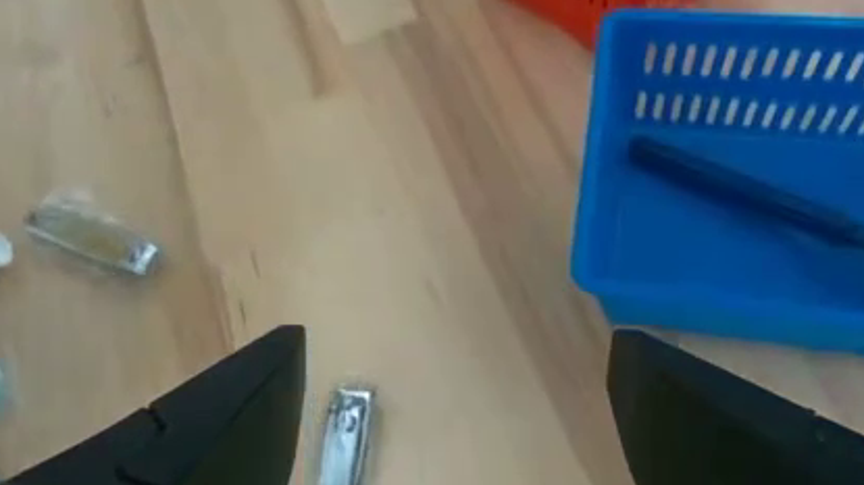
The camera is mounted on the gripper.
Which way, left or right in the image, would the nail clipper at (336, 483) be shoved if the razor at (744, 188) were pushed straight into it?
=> left
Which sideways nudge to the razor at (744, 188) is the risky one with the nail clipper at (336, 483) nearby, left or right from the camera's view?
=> left
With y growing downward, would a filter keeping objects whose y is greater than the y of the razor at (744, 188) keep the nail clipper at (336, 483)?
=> yes
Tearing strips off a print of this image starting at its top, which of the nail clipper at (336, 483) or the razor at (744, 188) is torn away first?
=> the razor
